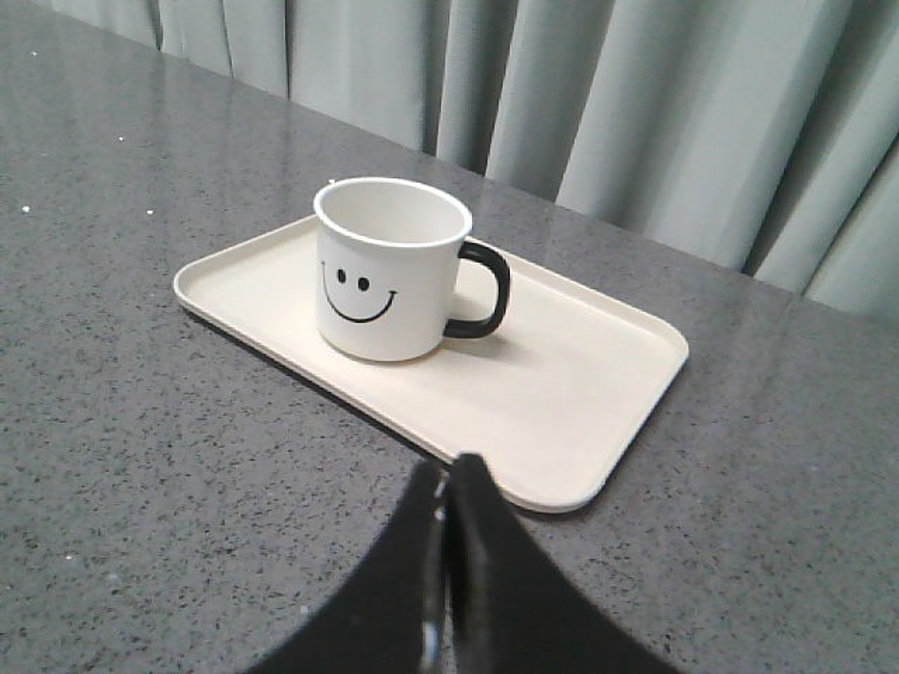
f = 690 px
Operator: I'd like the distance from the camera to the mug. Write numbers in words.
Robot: Thirty-eight centimetres
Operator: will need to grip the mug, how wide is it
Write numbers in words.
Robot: Eleven centimetres
